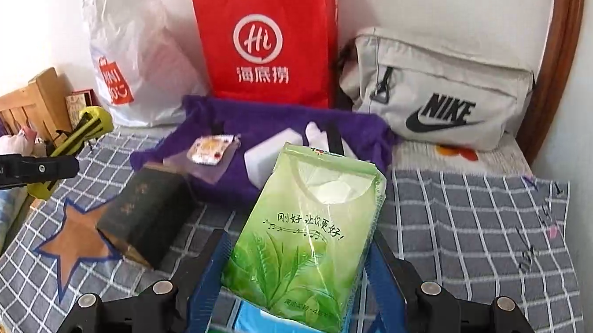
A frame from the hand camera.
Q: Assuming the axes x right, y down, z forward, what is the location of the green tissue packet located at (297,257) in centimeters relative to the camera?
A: (0.0, 3.5, 9.8)
